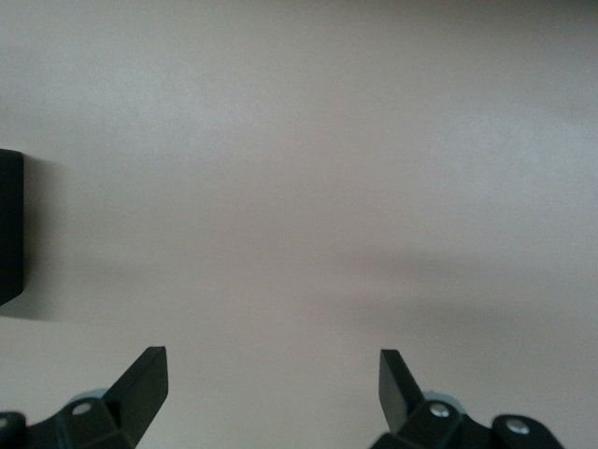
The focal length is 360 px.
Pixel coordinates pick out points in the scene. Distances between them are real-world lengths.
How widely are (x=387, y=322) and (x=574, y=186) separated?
1.124 feet

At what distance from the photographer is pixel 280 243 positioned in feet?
1.795

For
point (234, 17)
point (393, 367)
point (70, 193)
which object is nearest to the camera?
point (393, 367)

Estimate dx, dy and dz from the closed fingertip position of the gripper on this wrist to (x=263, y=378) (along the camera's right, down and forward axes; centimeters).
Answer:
(-5.1, 18.5, 41.6)

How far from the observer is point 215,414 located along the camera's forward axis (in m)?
0.591

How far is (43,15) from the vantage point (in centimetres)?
50.3

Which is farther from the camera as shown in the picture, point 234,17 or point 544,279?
point 544,279

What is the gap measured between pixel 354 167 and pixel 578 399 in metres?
0.523

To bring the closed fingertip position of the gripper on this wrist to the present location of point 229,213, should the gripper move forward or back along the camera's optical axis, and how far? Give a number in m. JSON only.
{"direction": "forward", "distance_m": 0.377}

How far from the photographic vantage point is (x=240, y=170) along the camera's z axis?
1.744 ft

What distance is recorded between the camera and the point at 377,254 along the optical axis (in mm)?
548

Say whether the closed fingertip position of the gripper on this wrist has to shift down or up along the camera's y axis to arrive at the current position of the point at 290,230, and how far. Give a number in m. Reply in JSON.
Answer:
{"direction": "up", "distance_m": 0.053}

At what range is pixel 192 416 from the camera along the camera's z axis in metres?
0.592

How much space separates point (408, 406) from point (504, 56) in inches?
21.67

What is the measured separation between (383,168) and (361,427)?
0.420 meters

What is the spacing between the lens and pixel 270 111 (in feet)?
1.702

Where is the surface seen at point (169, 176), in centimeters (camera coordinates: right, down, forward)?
(-19.5, -7.3, 53.4)

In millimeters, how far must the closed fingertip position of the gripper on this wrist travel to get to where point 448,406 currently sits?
79

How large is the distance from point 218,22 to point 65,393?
626 millimetres

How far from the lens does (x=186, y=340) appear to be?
572 millimetres

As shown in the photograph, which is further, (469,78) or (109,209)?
(109,209)

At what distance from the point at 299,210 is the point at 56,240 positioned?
0.376 meters

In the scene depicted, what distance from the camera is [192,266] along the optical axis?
554 millimetres

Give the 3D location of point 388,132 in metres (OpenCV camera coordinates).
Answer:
(0.125, -0.135, 0.521)

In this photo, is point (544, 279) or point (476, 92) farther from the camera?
point (544, 279)

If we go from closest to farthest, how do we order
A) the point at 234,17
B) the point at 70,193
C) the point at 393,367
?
the point at 393,367
the point at 234,17
the point at 70,193

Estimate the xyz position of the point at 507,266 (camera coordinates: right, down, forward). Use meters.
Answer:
(0.316, 0.061, 0.549)
